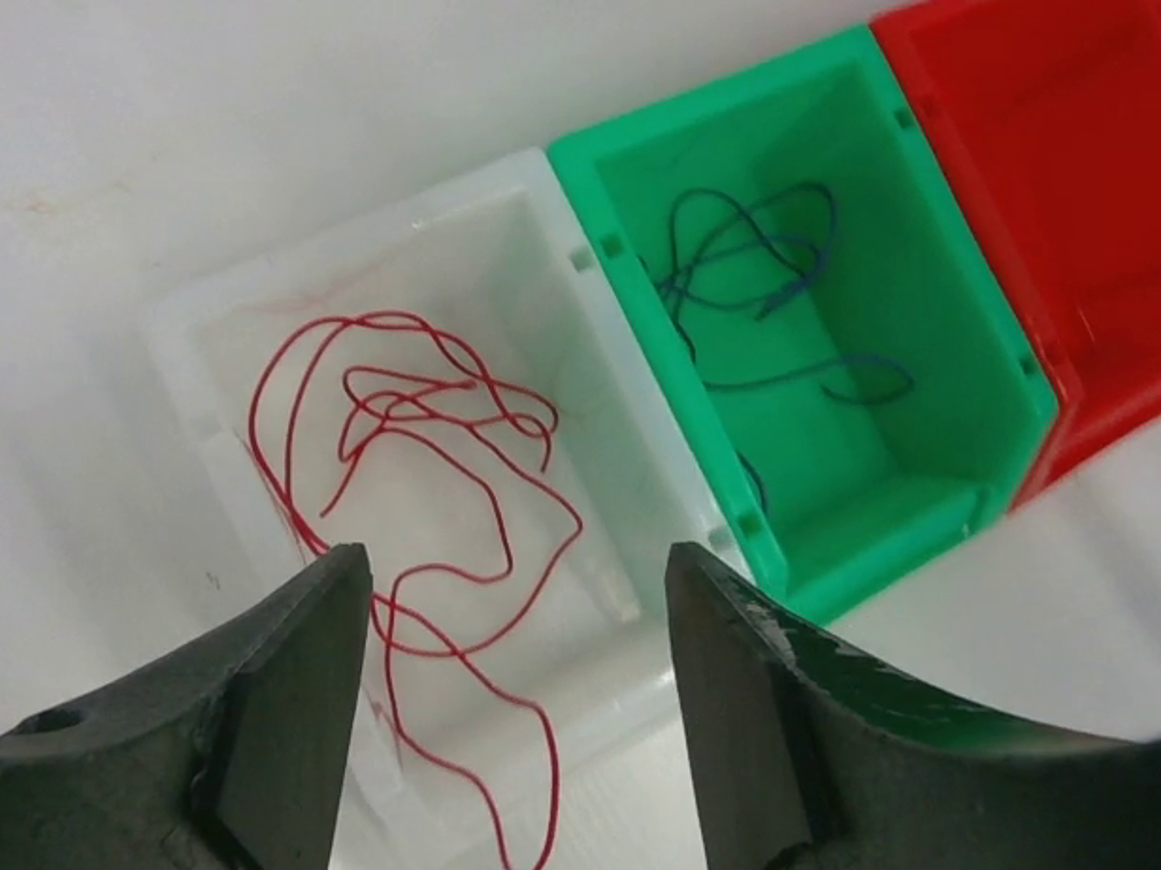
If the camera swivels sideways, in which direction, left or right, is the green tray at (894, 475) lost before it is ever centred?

left

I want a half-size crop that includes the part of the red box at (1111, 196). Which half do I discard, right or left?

left

